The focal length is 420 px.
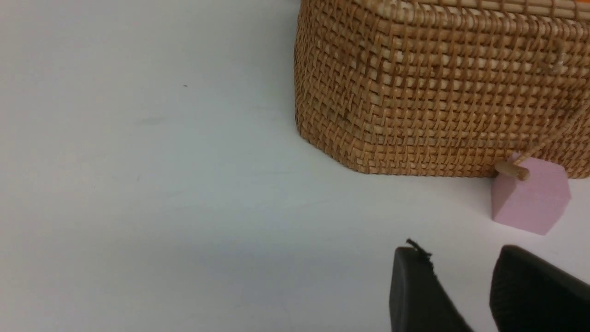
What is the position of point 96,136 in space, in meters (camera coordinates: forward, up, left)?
(0.302, 0.025, 0.145)

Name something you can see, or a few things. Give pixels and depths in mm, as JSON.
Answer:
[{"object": "wicker basket", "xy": [438, 92], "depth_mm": 256}]

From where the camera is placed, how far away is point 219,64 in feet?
1.30

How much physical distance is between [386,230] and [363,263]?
0.03 metres

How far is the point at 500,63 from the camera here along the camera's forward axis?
245 millimetres

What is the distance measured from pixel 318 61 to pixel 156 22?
0.772ft

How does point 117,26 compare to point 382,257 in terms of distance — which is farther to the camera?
point 117,26

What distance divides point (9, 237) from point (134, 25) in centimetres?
26.8

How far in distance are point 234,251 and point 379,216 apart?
10.1 cm

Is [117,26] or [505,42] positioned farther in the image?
[117,26]

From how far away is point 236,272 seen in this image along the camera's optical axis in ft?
0.78

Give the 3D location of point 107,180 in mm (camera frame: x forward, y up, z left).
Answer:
(274, -6, 124)

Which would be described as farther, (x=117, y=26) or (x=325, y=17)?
(x=117, y=26)

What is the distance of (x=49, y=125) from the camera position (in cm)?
30.5

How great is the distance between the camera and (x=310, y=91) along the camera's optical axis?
1.009 feet

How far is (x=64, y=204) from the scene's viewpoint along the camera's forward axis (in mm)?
256

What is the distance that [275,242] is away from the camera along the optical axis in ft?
0.84

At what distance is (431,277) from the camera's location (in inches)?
3.75
